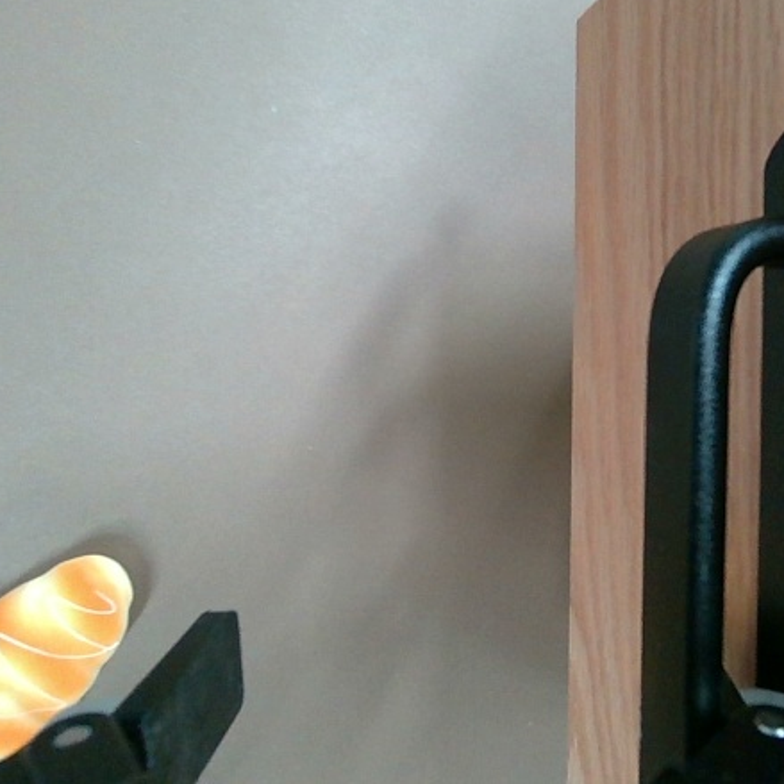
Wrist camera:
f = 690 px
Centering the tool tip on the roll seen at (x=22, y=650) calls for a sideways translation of 0.18 m to the left.
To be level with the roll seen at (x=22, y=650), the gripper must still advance 0.11 m.
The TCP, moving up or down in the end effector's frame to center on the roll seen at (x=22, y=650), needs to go 0.08 m down.
